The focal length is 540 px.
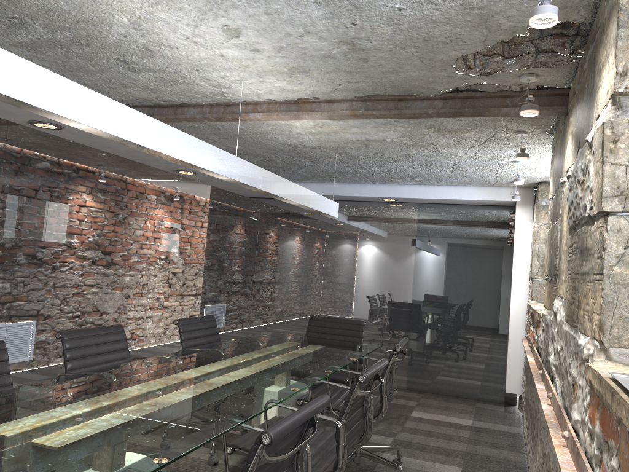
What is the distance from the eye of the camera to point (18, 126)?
162 inches

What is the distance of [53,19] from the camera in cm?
218

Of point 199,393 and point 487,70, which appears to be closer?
point 199,393

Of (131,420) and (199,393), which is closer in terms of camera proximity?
(131,420)

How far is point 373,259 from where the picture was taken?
607 centimetres

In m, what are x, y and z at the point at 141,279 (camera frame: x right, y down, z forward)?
(-1.78, 0.45, 5.61)

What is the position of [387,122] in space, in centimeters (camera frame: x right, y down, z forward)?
(44, -69, 331)

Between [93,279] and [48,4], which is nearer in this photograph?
[48,4]

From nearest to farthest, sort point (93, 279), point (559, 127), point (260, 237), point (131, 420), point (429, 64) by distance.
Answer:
point (131, 420) < point (429, 64) < point (559, 127) < point (93, 279) < point (260, 237)

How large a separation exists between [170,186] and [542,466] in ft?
15.1

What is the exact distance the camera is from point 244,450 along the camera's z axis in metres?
2.29

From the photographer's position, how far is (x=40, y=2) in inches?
79.8

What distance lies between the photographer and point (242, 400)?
2124 millimetres

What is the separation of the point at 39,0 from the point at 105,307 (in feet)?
11.8

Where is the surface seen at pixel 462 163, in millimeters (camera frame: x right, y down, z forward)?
(1183, -578, 4361)

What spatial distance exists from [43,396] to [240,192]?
434cm

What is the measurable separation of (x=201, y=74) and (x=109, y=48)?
447 mm

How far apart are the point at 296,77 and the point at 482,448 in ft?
9.92

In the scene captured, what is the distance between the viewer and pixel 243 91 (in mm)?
2903

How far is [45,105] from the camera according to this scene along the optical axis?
1.51 meters

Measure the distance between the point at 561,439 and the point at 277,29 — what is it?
1.73 metres

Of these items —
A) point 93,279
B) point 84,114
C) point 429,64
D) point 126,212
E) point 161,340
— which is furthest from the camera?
point 161,340

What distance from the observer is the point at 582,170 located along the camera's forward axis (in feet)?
5.79
